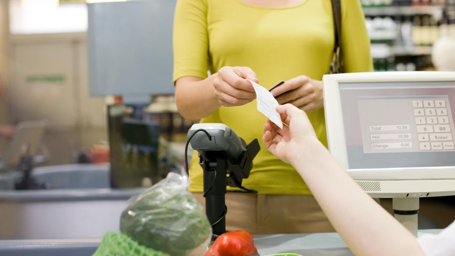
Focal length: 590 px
What is the distance between the camera and the green sign in background at <45, 78>? A rough figure will do. 4.3 m
Give me a length estimate for the green sign in background at <45, 78>. A rough figure will do. 0.3 m
